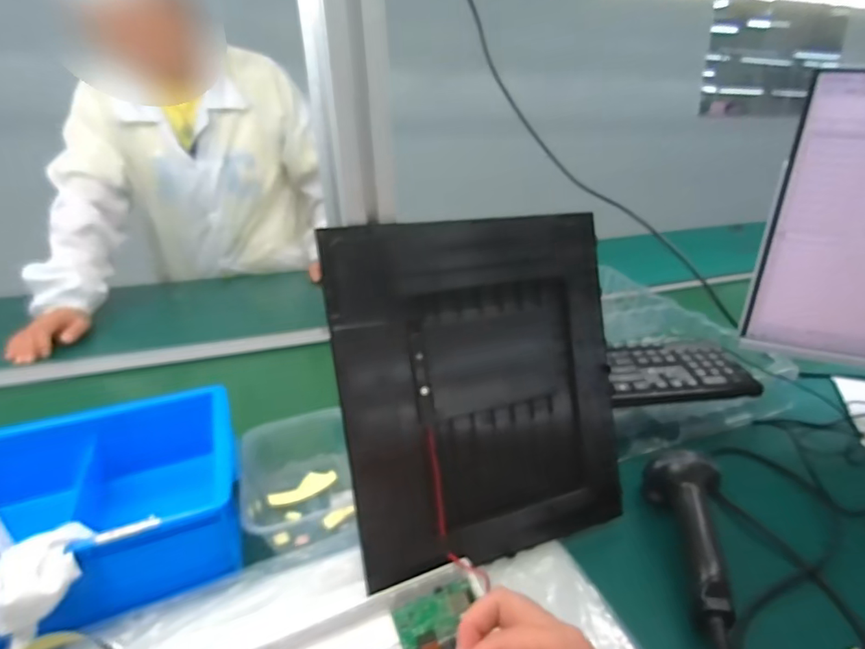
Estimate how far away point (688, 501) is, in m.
0.421
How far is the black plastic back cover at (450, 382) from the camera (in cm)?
43.1
